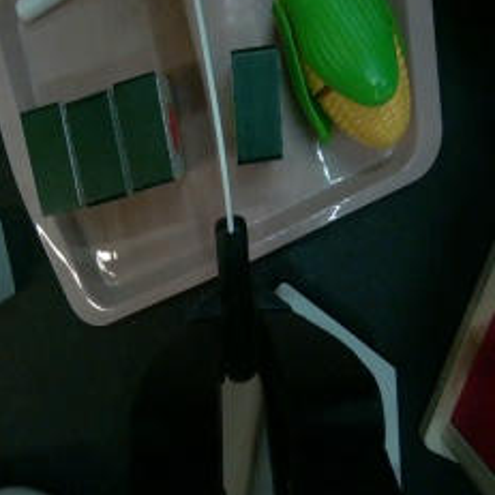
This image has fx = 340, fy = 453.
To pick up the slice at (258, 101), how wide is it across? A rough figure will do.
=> 2 cm
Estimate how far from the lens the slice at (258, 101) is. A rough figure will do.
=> 15 cm
